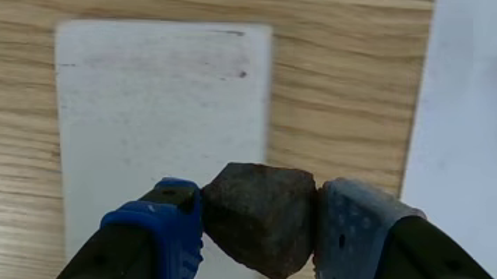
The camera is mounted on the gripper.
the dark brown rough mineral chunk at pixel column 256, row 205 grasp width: 2.8 cm.
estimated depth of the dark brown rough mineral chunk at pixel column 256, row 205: 13.1 cm.
